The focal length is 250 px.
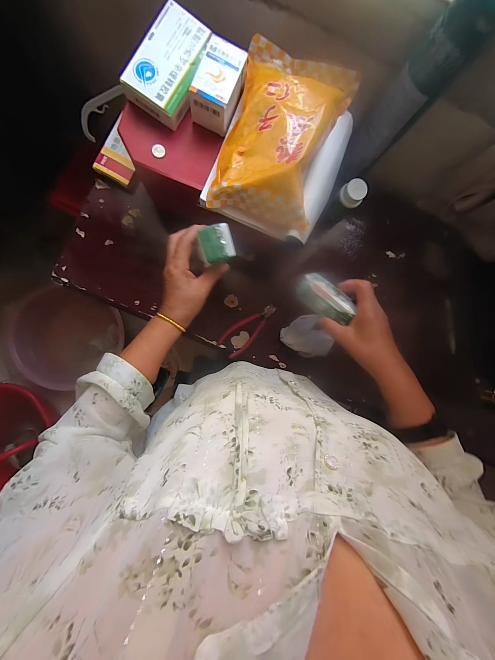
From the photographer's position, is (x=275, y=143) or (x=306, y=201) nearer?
(x=275, y=143)

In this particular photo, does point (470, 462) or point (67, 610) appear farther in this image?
point (470, 462)

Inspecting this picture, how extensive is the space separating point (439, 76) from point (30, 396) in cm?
145.7

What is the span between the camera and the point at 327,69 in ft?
1.133

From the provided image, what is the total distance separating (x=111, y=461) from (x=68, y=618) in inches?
4.34

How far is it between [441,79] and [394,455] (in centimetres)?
44.8

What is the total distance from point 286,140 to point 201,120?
0.131 meters

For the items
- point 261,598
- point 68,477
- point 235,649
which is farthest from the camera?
point 68,477

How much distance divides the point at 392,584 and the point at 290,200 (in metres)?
0.377

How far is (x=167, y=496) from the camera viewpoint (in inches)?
6.63

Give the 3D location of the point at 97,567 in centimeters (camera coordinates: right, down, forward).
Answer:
(-8.6, 13.7, 14.3)

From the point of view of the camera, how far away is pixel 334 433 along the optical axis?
0.812 feet

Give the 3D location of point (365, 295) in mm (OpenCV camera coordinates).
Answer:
(169, -49, 357)

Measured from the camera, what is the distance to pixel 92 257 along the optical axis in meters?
0.478

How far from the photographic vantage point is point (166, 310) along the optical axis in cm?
35.6

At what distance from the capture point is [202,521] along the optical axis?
16.1cm

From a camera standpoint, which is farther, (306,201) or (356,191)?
(356,191)

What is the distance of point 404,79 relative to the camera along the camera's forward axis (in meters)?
0.339

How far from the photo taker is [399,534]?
183 millimetres

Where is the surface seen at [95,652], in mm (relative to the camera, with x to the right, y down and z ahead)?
(-68, 145, 112)

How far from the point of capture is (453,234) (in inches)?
21.73

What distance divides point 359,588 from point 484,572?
99 millimetres

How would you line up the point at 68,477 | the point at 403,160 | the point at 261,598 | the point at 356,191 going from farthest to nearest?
1. the point at 403,160
2. the point at 356,191
3. the point at 68,477
4. the point at 261,598
